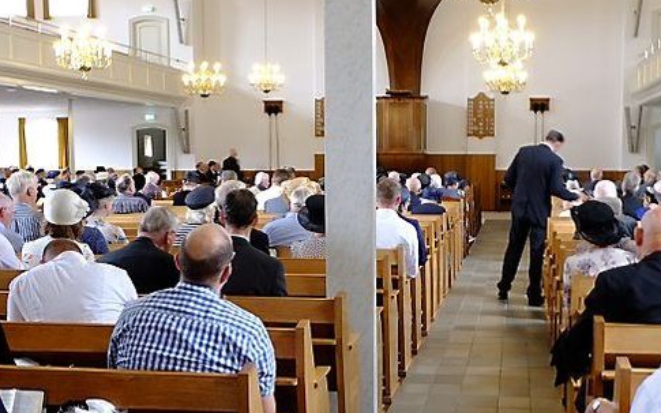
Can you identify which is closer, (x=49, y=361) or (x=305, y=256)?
(x=49, y=361)

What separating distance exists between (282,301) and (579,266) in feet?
6.69

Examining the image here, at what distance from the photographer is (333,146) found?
4.57 m

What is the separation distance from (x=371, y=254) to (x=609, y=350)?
5.01 ft

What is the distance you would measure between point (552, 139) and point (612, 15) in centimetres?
1075

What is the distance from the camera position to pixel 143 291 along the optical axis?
4.55 m

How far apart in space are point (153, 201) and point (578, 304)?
8.15 metres

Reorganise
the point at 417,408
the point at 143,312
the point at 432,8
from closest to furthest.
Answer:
1. the point at 143,312
2. the point at 417,408
3. the point at 432,8

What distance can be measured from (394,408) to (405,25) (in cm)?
1365

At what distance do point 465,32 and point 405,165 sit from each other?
9.59 feet

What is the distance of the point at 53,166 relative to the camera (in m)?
21.0

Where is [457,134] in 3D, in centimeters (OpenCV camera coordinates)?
(258, -146, 1852)

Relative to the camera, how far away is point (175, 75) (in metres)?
18.7

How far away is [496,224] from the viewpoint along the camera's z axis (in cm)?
1733

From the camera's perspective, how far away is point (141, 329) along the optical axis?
3.06 meters

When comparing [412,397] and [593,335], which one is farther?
[412,397]

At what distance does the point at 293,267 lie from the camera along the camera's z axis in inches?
208

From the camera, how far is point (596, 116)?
1779cm

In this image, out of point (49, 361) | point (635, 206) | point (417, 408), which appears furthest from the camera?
point (635, 206)

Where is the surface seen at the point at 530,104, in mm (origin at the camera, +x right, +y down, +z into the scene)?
(4002, -2037, 18106)

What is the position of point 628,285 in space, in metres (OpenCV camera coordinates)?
(1.22, 0.32, 3.66)

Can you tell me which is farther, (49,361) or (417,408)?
(417,408)

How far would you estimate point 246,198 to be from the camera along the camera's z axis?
4.55m
